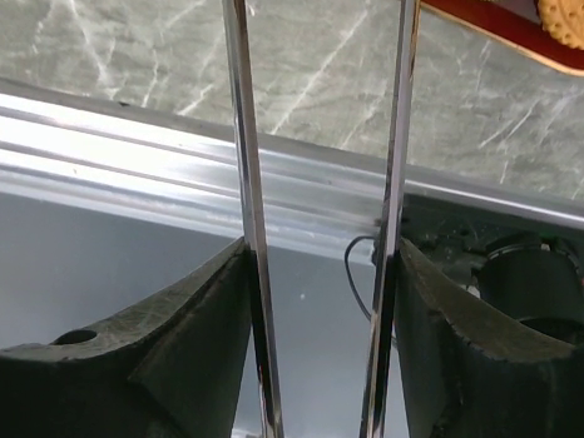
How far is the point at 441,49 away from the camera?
0.228m

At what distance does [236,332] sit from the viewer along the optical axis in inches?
4.90

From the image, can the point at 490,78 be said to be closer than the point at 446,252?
Yes

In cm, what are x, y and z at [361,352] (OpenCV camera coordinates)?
(6.6, 12.4, 46.3)

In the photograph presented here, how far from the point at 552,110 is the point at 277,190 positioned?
0.552 feet

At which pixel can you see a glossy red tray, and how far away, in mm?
(519,25), 203 mm

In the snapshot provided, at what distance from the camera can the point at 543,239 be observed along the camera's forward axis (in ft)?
0.981

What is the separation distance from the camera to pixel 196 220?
35.4 cm

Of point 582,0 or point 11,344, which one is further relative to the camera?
point 11,344

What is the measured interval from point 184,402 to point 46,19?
236 mm

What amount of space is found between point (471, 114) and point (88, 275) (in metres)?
0.333

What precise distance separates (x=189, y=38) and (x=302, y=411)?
1.535 feet

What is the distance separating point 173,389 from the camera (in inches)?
3.23

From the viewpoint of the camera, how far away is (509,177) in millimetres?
281

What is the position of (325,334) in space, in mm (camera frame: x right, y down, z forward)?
(30, 103, 446)

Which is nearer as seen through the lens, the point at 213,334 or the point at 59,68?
the point at 213,334

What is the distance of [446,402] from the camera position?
0.071 metres

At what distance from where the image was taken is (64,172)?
13.27 inches
